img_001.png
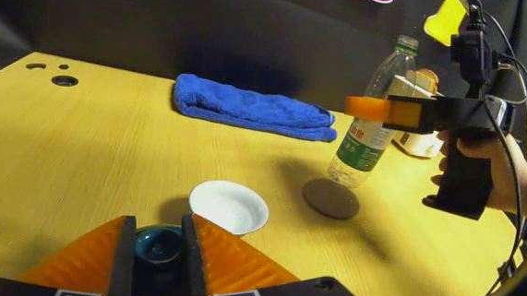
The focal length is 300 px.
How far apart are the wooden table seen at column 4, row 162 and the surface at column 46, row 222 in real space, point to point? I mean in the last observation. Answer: 11.8 centimeters
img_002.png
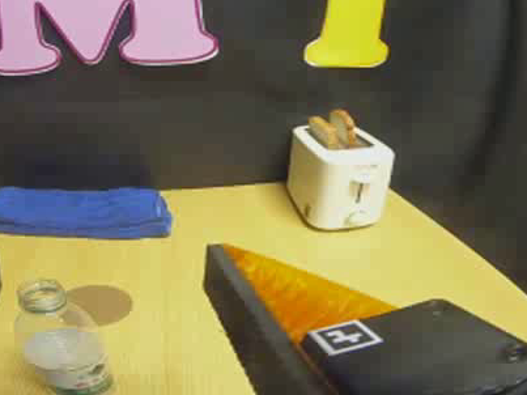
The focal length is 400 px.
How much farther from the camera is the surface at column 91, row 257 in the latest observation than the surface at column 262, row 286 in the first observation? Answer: 47.2 centimeters
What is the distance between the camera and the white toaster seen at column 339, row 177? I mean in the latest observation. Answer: 63.8 centimeters
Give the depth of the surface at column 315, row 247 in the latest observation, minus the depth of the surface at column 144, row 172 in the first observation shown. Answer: 30.7 centimeters
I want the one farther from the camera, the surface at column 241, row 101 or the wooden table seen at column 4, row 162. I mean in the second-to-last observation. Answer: the surface at column 241, row 101
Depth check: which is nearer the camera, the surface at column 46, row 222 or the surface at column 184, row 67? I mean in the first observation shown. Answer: the surface at column 46, row 222
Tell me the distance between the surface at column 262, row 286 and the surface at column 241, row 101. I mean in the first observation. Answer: 59.7 centimeters
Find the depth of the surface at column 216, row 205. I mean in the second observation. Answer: 74.7 centimeters
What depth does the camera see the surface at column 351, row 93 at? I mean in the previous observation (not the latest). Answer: 77.5 centimeters
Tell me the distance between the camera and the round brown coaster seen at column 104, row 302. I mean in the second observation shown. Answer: 49.7 centimeters
